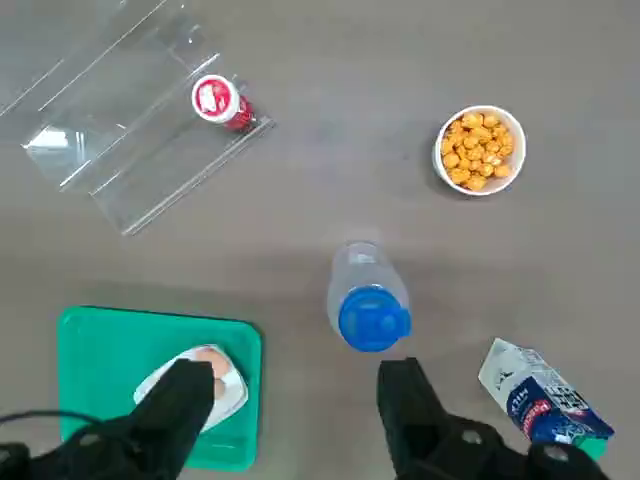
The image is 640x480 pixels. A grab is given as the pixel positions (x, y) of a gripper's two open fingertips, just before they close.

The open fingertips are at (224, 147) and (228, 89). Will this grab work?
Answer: No

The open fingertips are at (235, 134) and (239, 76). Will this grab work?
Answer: Yes

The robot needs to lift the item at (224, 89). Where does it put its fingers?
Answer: [[208, 128], [237, 78]]

